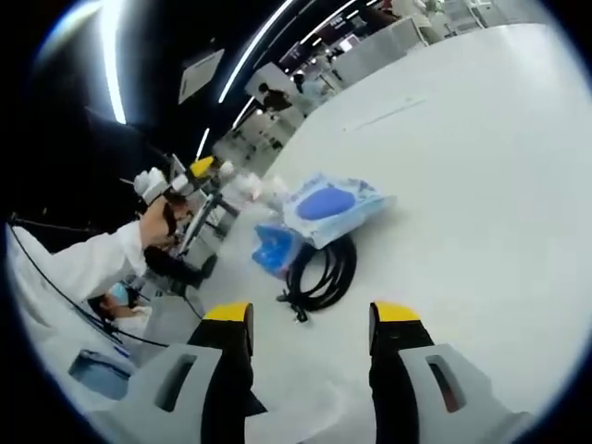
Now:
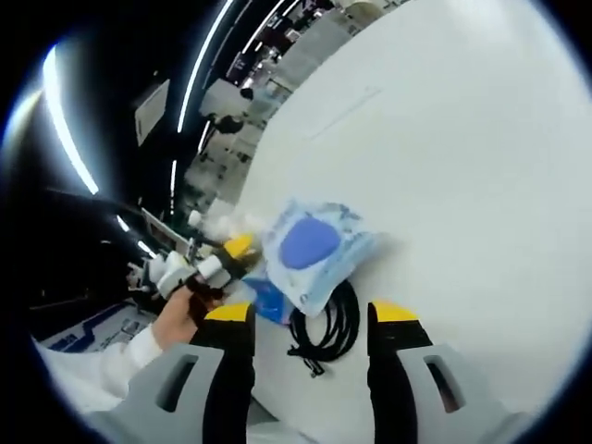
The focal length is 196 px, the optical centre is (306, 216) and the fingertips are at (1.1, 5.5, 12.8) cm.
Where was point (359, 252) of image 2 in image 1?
[370, 206]
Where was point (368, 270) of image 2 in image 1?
[374, 230]
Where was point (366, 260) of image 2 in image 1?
[376, 214]
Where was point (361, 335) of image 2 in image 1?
[352, 287]
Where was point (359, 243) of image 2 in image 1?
[371, 200]
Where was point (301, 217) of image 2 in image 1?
[323, 187]
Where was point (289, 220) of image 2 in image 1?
[313, 187]
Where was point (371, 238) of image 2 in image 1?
[383, 197]
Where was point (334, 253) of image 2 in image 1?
[347, 211]
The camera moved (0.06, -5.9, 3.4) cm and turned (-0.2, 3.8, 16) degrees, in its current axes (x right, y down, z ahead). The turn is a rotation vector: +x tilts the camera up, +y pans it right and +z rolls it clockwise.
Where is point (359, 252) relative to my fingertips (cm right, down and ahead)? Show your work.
In image 1: (370, 206)
Lens distortion: small
With the camera's turn undone = (370, 206) rotated by (0.2, -3.8, -16) degrees = (351, 190)
Parallax in y = 190 - 252 = -62 px
Pixels from centre = 190 - 216 = -26 px
Depth = (focal length · move down - pixels from centre · move ahead) / parallax = (196 · (-5.9) - (-26) · 3.4) / (-62) = (-1156.4 - (-88.4)) / (-62) = -1068 / (-62) = 17.2 cm
Right of the camera ≈ 4.9 cm
Down from the camera ≈ 3.3 cm
From the fingertips = (right, down, depth) - fingertips = (4.9, 3.3, 17.2) - (1.1, 5.5, 12.8) = (3.8, -2.2, 4.4) cm
Would the fingertips close on that exact spot? no
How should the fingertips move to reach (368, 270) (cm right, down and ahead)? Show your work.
In image 1: (374, 230)
Lens distortion: small
With the camera's turn undone = (374, 230) rotated by (0.2, -3.8, -16) degrees = (361, 212)
Parallax in y = 212 - 270 = -58 px
Pixels from centre = 212 - 216 = -4 px
Depth = (focal length · move down - pixels from centre · move ahead) / parallax = (196 · (-5.9) - (-4) · 3.4) / (-58) = (-1156.4 - (-13.6)) / (-58) = -1142.8 / (-58) = 19.7 cm
Right of the camera ≈ 6.7 cm
Down from the camera ≈ 5.8 cm
From the fingertips = (right, down, depth) - fingertips = (6.7, 5.8, 19.7) - (1.1, 5.5, 12.8) = (5.6, 0.3, 6.9) cm
Would the fingertips close on that exact spot? no
